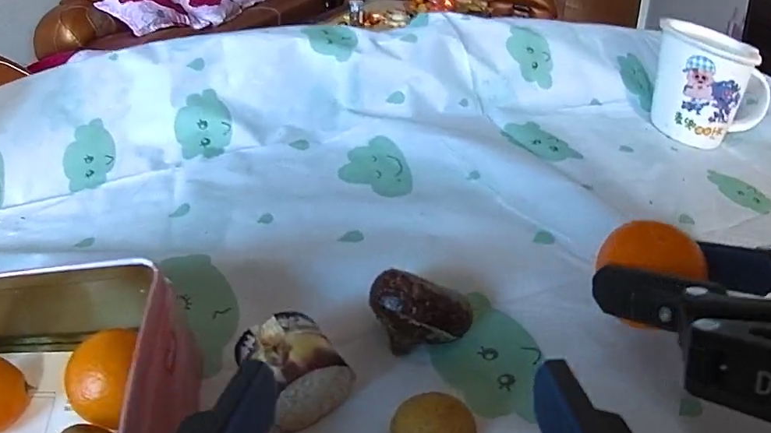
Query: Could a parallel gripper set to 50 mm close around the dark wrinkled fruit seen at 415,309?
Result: Yes.
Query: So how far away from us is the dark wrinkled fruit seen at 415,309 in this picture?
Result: 0.167 m.
